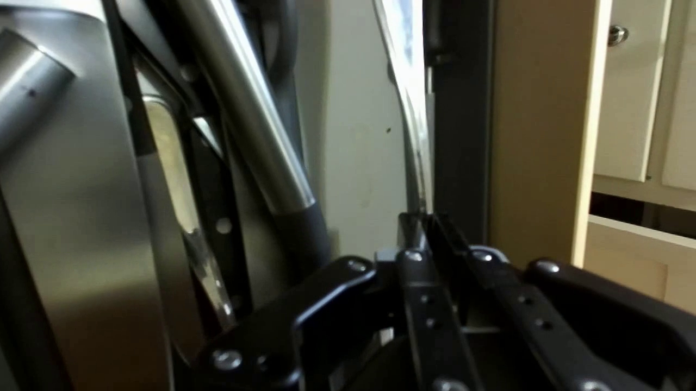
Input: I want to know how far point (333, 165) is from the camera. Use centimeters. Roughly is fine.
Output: roughly 22 centimeters
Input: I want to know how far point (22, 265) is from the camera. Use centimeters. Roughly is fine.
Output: roughly 13 centimeters
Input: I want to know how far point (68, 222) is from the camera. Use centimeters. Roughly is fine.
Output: roughly 14 centimeters
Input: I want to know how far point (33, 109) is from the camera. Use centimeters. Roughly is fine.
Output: roughly 12 centimeters
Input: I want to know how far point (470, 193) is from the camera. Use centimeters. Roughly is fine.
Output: roughly 24 centimeters
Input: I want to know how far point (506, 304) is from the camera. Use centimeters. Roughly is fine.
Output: roughly 10 centimeters
